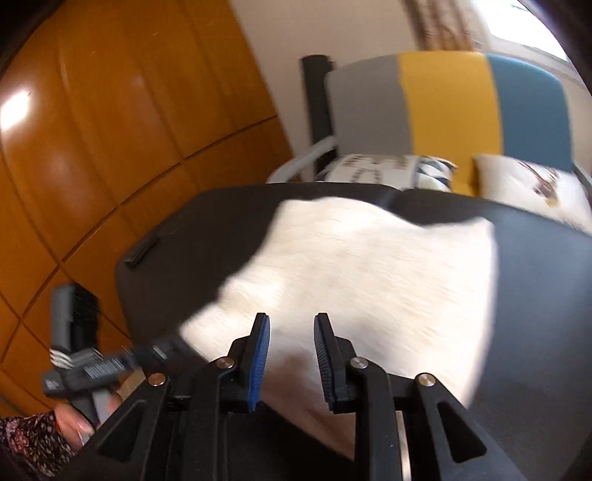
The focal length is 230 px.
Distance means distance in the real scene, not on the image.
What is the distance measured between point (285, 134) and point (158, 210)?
992 millimetres

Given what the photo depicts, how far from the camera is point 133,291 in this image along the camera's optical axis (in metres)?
0.46

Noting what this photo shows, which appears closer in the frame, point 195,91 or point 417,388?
point 417,388

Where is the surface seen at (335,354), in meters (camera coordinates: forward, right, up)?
(0.086, 0.018, -0.039)

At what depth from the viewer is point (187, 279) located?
0.41 meters

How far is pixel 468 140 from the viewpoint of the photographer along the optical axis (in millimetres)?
573

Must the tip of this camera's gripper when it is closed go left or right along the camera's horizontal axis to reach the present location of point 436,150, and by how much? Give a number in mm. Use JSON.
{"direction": "right", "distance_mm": 571}

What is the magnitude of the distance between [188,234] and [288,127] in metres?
1.21

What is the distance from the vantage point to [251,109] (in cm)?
115.7

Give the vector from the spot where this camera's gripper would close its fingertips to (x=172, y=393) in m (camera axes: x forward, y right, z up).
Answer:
(-0.065, -0.044, -0.012)

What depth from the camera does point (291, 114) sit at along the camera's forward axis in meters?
1.31

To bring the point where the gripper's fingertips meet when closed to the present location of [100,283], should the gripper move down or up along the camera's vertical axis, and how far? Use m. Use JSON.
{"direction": "down", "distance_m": 0.068}

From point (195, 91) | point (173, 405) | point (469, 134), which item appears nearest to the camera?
point (173, 405)

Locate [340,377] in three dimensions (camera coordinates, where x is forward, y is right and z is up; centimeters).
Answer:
(7.3, 1.8, -4.3)

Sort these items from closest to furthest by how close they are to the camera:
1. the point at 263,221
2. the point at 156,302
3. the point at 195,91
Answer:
the point at 156,302
the point at 263,221
the point at 195,91

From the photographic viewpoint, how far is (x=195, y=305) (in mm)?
338

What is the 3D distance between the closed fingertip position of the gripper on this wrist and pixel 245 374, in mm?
58

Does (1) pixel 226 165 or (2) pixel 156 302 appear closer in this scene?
(2) pixel 156 302

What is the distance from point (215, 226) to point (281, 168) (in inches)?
14.29

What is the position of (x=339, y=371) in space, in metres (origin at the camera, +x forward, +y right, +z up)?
(0.076, 0.018, -0.041)

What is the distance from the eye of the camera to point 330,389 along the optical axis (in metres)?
0.07

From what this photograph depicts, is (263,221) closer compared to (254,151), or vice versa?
(263,221)

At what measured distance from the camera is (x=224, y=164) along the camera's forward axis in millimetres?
1117

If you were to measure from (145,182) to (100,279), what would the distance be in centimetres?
46.8

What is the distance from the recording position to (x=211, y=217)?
0.61 m

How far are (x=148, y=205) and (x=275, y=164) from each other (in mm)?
858

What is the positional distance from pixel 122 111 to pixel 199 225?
72.5 cm
